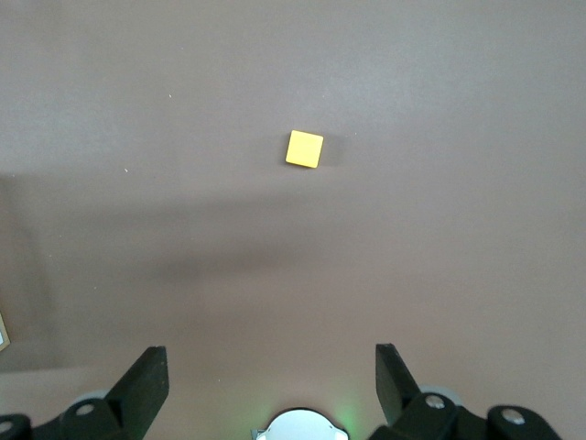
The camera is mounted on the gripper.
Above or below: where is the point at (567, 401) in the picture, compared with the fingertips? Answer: Below.
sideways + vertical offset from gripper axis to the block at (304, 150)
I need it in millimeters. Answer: 29 mm to the right, 124 mm up.
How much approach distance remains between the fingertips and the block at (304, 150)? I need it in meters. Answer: 0.409 m.
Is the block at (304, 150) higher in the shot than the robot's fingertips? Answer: Yes.
